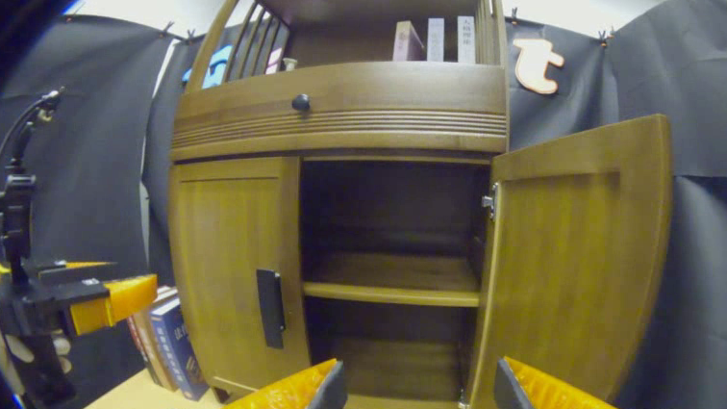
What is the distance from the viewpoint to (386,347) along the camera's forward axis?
716 mm

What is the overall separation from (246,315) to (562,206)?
0.499 meters

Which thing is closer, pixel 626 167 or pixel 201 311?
pixel 626 167

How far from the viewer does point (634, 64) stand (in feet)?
2.133

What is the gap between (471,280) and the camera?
48.1 cm

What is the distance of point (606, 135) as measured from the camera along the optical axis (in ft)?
0.481

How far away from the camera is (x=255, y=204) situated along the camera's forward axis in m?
0.460

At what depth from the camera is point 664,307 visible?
50.1 centimetres

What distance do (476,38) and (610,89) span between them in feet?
2.229

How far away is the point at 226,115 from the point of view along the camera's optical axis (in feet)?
1.567

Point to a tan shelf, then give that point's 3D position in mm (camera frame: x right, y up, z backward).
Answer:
(391, 282), at (45, -145, -488)

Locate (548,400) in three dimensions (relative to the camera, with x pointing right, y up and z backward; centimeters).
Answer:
(6.8, -8.5, -7.8)

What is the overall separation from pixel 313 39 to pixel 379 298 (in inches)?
37.34

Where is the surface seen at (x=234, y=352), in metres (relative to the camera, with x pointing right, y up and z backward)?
(-0.265, -0.303, -0.489)

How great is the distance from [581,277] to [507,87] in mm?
326

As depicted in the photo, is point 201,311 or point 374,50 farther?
point 374,50

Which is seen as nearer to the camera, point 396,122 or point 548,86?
point 396,122

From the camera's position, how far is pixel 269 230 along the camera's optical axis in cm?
45.5
